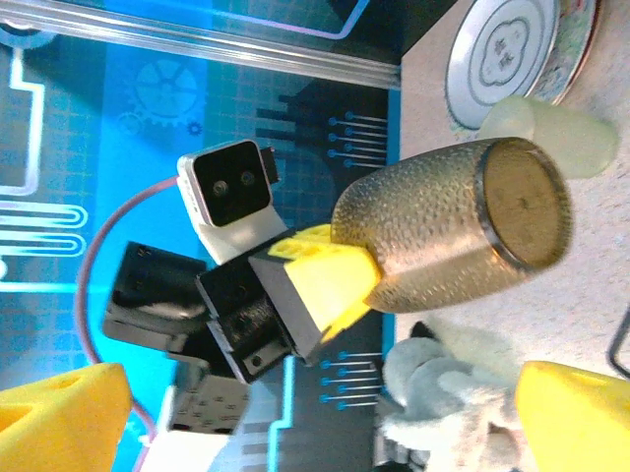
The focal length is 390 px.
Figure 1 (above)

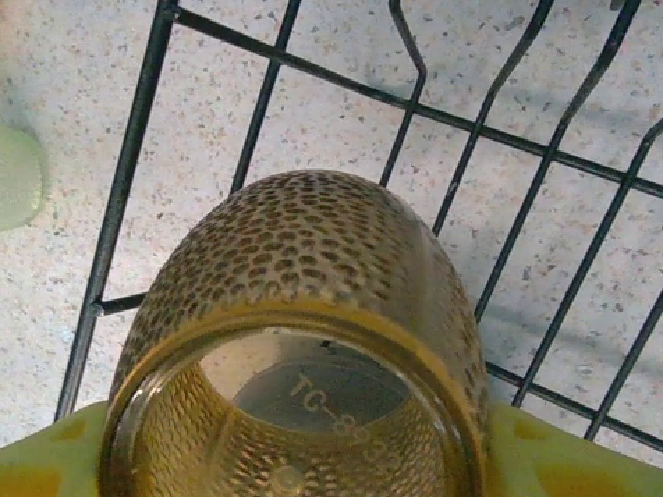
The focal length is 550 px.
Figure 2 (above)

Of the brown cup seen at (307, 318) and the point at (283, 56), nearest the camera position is the brown cup seen at (307, 318).
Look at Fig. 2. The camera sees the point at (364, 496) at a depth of 9.6 centimetres.
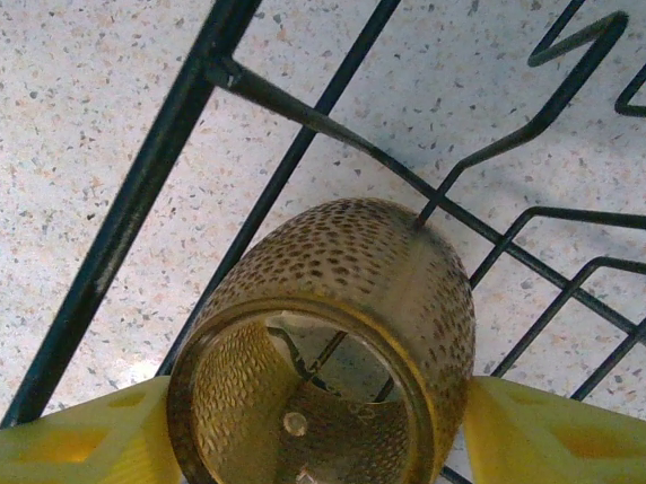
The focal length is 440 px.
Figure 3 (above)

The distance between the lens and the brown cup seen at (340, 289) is 8.1 centimetres.
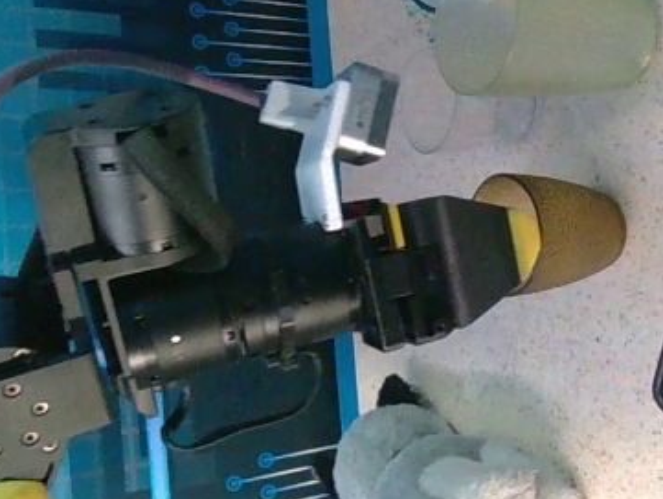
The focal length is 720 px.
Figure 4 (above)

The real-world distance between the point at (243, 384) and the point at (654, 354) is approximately 52.0 centimetres.
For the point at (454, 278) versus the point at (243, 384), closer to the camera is the point at (454, 278).
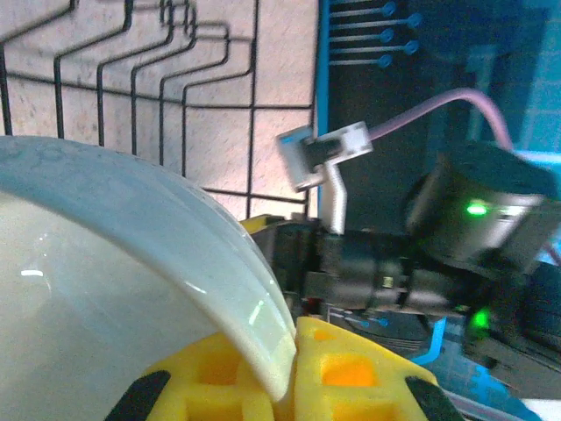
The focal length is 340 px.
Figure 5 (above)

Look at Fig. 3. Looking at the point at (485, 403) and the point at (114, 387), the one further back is the point at (114, 387).
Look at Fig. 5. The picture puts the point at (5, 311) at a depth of 11.1 centimetres.
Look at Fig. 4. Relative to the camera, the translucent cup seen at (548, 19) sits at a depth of 35.5 centimetres.
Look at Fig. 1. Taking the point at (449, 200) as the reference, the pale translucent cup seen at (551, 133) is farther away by 21.2 centimetres.
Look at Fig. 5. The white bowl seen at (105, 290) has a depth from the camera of 12.4 centimetres.
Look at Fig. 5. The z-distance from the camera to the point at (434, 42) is 50.7 centimetres.
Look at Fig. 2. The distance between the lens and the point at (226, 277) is 7.5 centimetres.
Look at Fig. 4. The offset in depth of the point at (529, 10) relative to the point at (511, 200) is -5.9 centimetres.
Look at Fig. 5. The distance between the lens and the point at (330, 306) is 22.1 centimetres.
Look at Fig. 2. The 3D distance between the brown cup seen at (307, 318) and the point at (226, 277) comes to 1.5 centimetres.
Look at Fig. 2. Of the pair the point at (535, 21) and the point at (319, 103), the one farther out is the point at (319, 103).
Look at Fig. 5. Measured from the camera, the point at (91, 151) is 6.9 centimetres away.
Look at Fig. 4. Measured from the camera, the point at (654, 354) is 41.4 centimetres away.
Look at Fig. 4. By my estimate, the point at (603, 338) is 45.2 centimetres from the camera.
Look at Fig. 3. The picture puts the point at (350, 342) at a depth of 17.4 centimetres.
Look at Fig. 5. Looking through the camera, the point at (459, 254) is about 20.3 centimetres away.
